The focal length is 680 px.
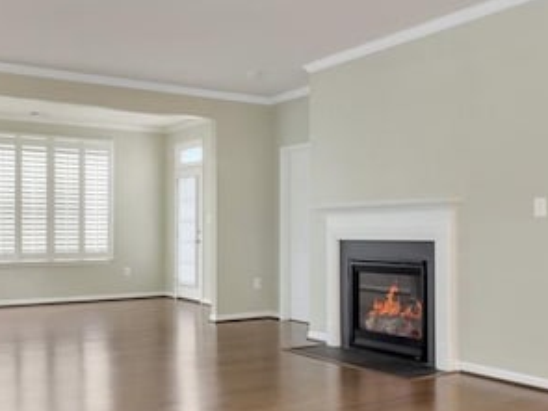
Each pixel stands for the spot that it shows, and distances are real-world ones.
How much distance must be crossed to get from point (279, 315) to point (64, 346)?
2.73 metres

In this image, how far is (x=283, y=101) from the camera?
8.05 metres

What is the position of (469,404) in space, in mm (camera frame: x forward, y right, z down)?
(4098, 1184, 1207)

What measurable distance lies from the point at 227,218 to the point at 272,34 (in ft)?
9.34

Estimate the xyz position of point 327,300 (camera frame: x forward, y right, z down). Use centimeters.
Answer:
(629, 50, 88)

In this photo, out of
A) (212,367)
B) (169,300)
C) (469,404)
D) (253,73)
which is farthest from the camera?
(169,300)

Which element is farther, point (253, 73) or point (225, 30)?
point (253, 73)

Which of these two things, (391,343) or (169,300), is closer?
(391,343)

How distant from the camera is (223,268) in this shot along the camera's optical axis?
25.7 feet

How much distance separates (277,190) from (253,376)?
3573mm

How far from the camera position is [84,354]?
5.78 meters

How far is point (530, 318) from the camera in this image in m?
4.54

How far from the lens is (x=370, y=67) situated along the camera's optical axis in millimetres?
5941

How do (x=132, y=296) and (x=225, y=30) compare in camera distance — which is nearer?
(x=225, y=30)

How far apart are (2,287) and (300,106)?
481 cm

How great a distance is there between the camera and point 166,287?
34.6 ft

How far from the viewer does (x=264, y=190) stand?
815 centimetres

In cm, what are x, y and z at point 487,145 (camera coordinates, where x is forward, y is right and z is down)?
(485, 154, -43)

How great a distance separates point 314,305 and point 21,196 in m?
4.92

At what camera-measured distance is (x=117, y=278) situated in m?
10.2

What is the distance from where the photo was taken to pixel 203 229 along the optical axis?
9506mm

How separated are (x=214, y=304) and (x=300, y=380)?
312 centimetres

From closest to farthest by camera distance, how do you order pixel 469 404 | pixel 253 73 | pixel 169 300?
pixel 469 404 < pixel 253 73 < pixel 169 300
